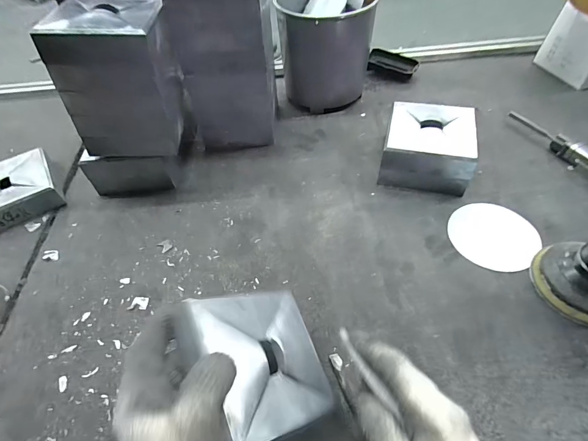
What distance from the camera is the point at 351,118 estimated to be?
678mm

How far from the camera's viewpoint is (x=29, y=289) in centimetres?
45.3

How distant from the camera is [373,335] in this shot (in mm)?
389

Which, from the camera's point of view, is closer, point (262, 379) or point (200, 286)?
point (262, 379)

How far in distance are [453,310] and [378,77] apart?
1.819ft

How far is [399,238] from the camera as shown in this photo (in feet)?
1.567

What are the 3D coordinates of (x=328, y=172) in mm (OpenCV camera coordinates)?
(57, -79, 578)

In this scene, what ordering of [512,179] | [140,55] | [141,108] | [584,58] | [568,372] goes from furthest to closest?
[584,58], [512,179], [141,108], [140,55], [568,372]

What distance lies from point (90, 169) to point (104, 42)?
0.202 metres

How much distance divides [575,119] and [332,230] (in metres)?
0.517

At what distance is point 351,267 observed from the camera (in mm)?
453

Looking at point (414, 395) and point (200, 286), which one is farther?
point (200, 286)

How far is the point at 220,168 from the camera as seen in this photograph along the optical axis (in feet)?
1.992

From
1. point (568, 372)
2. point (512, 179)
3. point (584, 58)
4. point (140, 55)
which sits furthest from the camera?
point (584, 58)

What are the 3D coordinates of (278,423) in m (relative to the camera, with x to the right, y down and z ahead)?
(-0.013, 0.166, 0.266)

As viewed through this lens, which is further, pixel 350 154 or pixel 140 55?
pixel 350 154

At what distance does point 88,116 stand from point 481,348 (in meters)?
0.584

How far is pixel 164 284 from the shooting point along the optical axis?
45.1 centimetres

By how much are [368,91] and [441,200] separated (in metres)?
0.337

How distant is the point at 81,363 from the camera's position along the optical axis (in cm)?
38.6

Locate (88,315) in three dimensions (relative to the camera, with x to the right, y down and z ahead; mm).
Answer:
(-267, 123, 427)

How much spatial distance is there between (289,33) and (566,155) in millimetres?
506

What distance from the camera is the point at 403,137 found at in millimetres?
520
